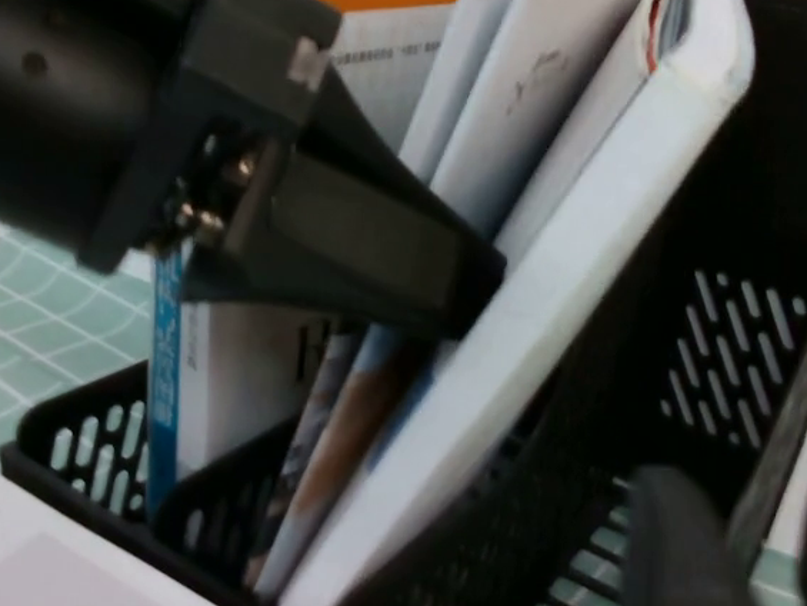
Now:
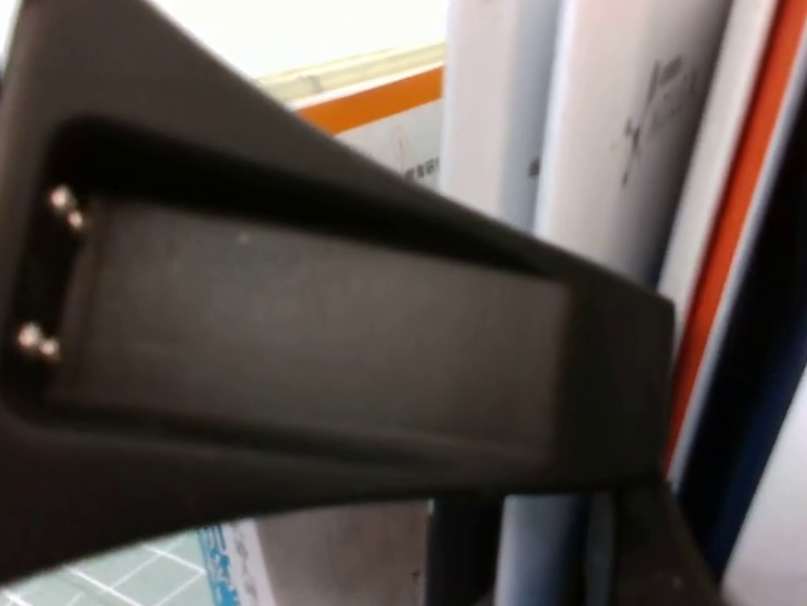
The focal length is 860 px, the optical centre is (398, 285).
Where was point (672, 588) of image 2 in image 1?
on the gripper
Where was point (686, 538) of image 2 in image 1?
on the gripper
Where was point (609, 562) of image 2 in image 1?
on the gripper
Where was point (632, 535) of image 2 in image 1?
on the gripper
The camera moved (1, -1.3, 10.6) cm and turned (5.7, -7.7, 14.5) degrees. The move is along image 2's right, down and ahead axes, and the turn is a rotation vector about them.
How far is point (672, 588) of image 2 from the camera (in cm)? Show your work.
Match in image 1: it moves with the camera, so can't triangulate
Depth ~ 8.1 cm
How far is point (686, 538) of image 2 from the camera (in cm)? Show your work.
Match in image 1: it moves with the camera, so can't triangulate
Depth ~ 9.1 cm
